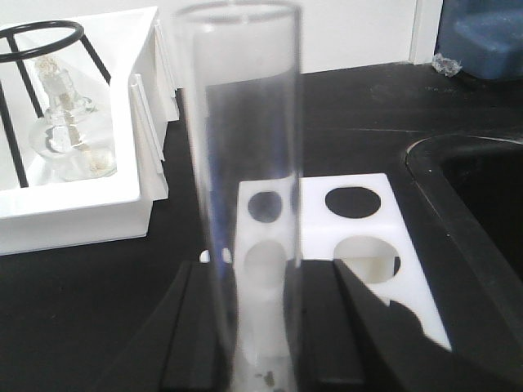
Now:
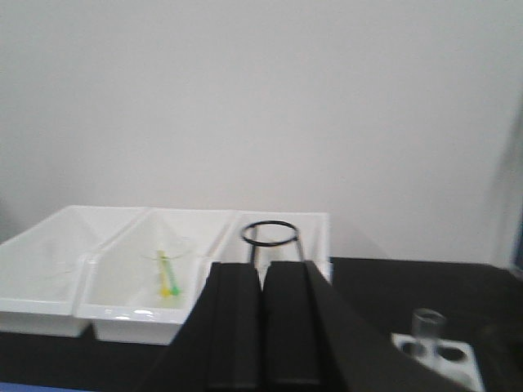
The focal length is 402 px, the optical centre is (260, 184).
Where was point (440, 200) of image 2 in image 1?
out of view
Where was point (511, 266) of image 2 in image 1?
[432, 57]
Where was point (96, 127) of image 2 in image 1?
out of view
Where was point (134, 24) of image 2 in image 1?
out of view
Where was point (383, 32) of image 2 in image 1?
out of view
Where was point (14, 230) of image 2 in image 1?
out of view
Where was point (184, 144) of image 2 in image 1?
out of view
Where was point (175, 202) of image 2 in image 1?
out of view
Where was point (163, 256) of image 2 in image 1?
out of view
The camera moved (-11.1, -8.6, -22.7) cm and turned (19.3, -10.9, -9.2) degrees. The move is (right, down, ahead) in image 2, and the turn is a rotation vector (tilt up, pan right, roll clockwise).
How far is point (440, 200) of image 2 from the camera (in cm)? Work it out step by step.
Same point in image 1: out of view, so can't triangulate
Estimated depth ≈ 69.2 cm
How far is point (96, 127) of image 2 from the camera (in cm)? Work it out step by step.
Same point in image 1: out of view, so can't triangulate
Estimated depth ≈ 75.9 cm
